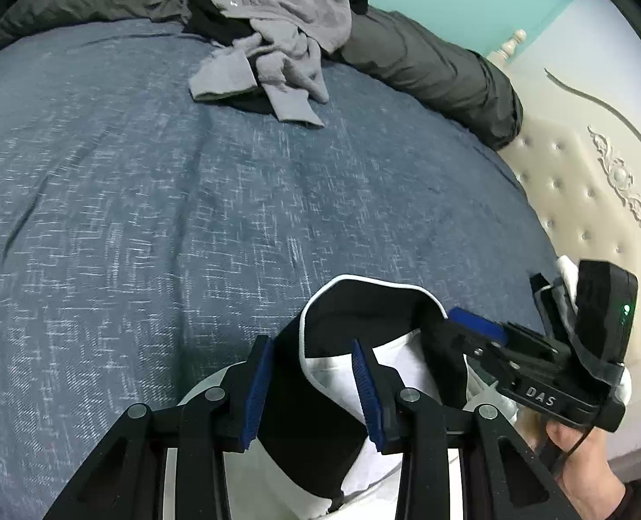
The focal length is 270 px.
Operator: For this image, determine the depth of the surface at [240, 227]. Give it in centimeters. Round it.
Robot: 20
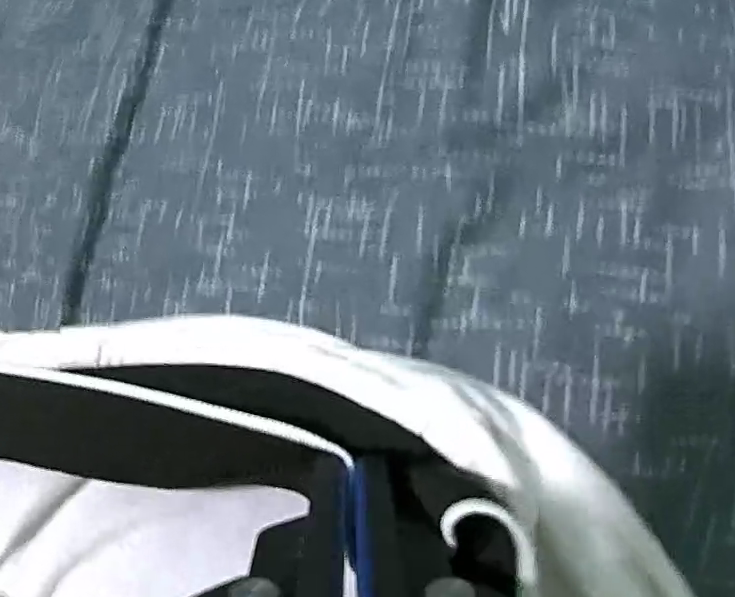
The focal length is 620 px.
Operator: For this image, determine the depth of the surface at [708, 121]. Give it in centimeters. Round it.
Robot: 12
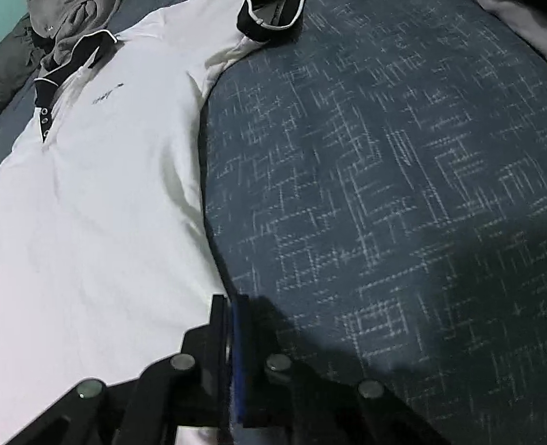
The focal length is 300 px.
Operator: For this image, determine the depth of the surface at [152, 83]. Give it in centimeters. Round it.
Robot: 24
